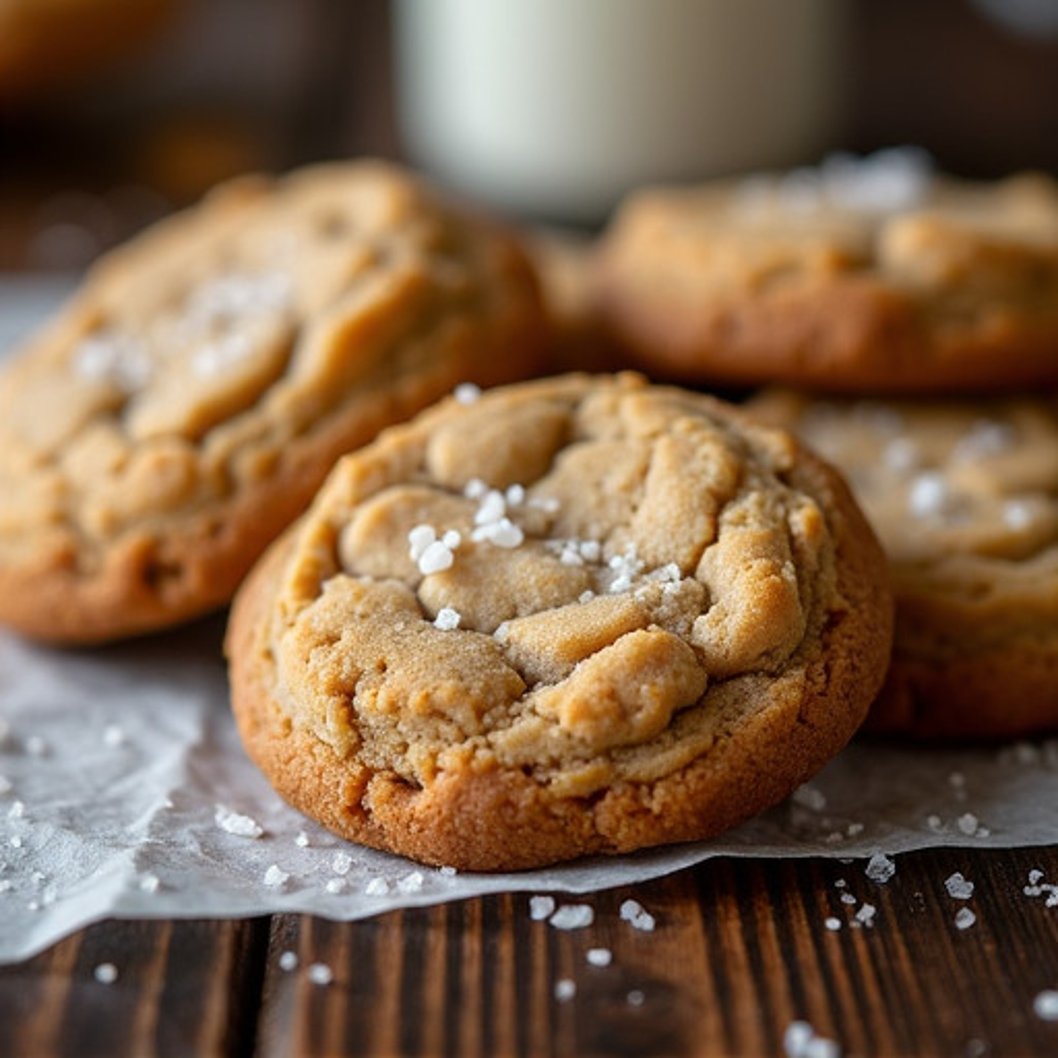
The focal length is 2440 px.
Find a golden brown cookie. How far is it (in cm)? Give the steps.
Location: (563, 625)
Edge pixels: (234, 687), (885, 569)
Apparent size = √((885 − 234)² + (687 − 569)²) = 662 px
Physical size ≈ 7.8 cm
Depth = focal length × physical size / apparent size = 2440 × 7.8 / 662 = 28.7 cm
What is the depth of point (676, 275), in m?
0.36
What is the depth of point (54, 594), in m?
0.33
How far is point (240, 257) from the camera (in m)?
0.36
